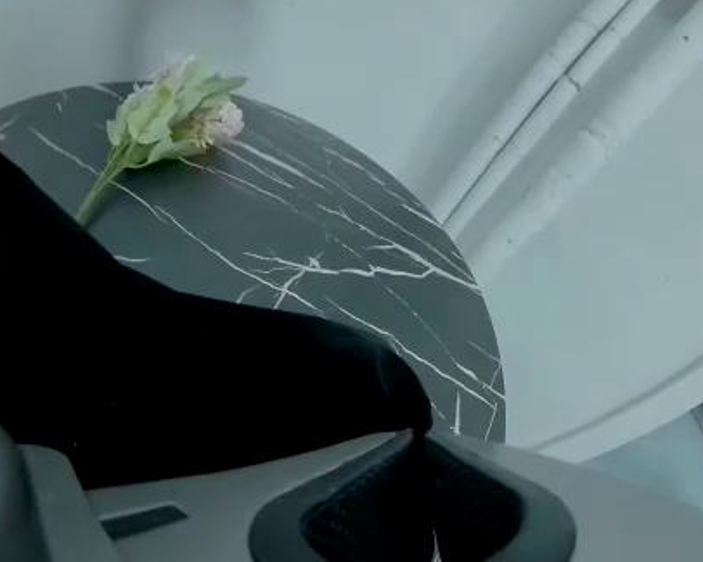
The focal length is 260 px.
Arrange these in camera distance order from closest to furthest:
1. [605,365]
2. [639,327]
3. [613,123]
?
[613,123] → [639,327] → [605,365]

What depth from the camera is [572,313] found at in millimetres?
519

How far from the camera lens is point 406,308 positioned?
9.61 inches

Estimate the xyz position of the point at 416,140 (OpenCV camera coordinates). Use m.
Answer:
(0.194, -0.468, 0.803)

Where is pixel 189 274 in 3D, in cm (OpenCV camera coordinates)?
(-11.6, -0.6, 18.4)

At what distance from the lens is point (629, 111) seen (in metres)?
0.27

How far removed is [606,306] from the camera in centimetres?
44.8

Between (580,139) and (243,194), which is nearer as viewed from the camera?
(243,194)

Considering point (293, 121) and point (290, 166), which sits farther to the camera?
point (293, 121)

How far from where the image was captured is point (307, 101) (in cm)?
58.6

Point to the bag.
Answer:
[165, 364]

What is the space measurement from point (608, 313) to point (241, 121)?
0.82 metres

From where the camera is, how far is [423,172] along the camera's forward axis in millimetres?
916

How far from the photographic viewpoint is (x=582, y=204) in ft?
1.46

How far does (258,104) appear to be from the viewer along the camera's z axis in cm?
50.2

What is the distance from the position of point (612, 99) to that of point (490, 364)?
1.840 feet

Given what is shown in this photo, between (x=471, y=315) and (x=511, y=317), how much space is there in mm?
475

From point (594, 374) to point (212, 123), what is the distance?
933 mm
